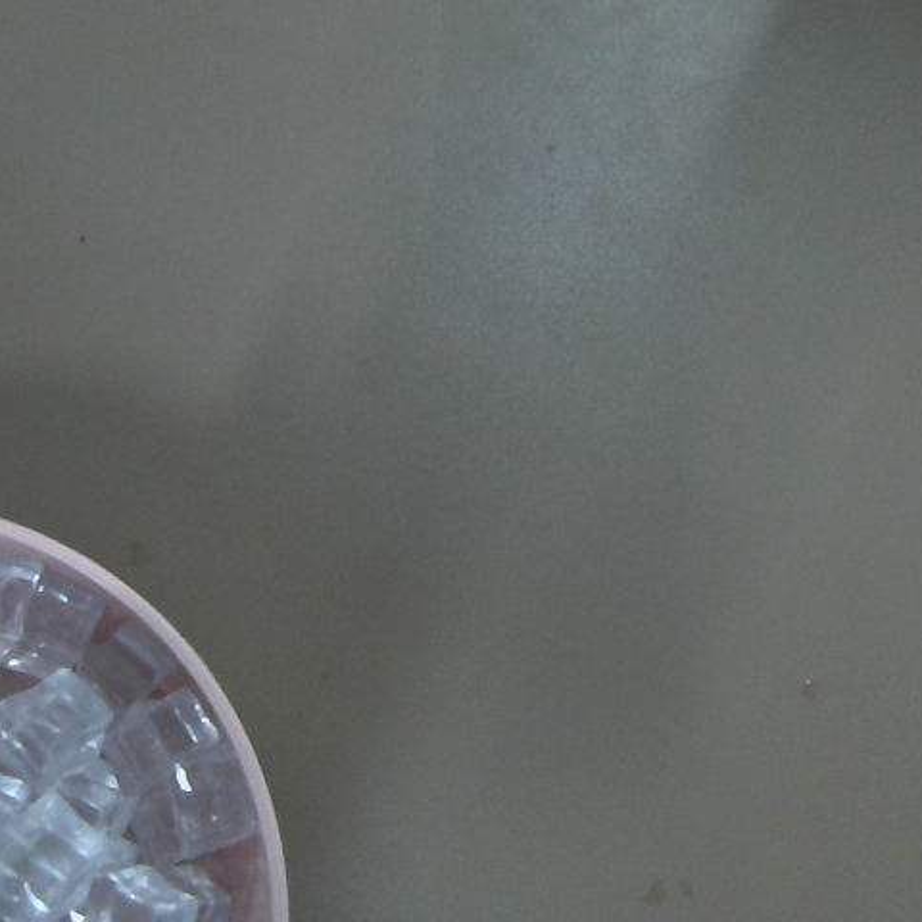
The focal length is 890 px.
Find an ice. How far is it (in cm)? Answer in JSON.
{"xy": [66, 613], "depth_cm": 25.6}
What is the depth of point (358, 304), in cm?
32.1
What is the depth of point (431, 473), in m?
0.315
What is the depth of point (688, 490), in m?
0.317
